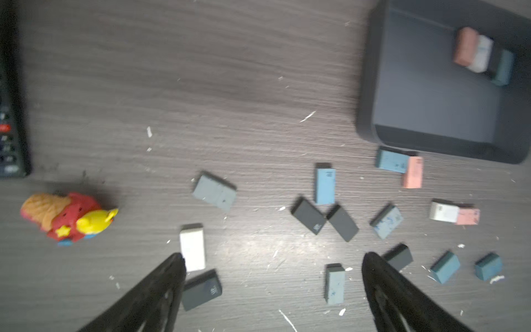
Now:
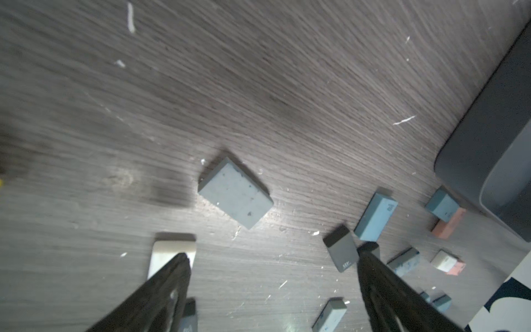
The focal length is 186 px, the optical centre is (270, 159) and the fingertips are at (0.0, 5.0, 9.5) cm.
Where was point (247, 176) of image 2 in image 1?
[216, 180]
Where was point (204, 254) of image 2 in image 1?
[210, 236]
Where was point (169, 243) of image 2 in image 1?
[189, 230]
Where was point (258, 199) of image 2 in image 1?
[225, 191]
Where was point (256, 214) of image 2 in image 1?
[228, 200]
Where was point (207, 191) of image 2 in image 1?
[196, 193]
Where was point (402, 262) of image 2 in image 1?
[381, 219]
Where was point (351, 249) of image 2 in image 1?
[314, 214]
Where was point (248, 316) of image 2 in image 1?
[259, 284]
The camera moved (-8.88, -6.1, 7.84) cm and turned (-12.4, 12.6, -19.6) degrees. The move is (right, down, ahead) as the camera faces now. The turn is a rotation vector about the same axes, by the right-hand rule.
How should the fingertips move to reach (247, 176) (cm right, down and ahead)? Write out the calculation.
Match in image 1: (216, 180)
Lens distortion: small
Corrected for the turn = (216, 180) rotated by (12.4, -12.6, 19.6) degrees = (170, 111)
Parallax in x = 170 - 247 = -77 px
Pixels from centre = 170 - 270 = -100 px
Depth = (focal length * move right - pixels from centre * move ahead) / parallax = (186 * (-8.88) - (-100) * 7.84) / (-77) = (-1651.68 - (-784)) / (-77) = -867.68 / (-77) = 11.3 cm
Right of the camera = (x - centre x) * depth / focal length = (247 - 270) * 11.3 / 186 = -1.4 cm
Down from the camera = (y - centre y) * depth / focal length = (176 - 159) * 11.3 / 186 = 1.0 cm
Offset = (right, down, depth) - fingertips = (-1.4, 1.0, 11.3) - (0.0, 5.0, 9.5) = (-1.4, -4.0, 1.8) cm
Would the fingertips close on that exact spot? no
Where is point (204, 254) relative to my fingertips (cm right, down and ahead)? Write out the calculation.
Match in image 1: (210, 236)
Lens distortion: small
Corrected for the turn = (210, 236) rotated by (12.4, -12.6, 19.6) degrees = (148, 166)
Parallax in y = 166 - 254 = -88 px
Pixels from centre = 166 - 159 = 7 px
Depth = (focal length * move down - pixels from centre * move ahead) / parallax = (186 * (-6.1) - 7 * 7.84) / (-88) = (-1134.6 - 54.88) / (-88) = -1189.48 / (-88) = 13.5 cm
Right of the camera ~ -4.8 cm
Down from the camera ~ 6.5 cm
Offset = (right, down, depth) - fingertips = (-4.8, 6.5, 13.5) - (0.0, 5.0, 9.5) = (-4.8, 1.5, 4.0) cm
Would the fingertips close on that exact spot? no
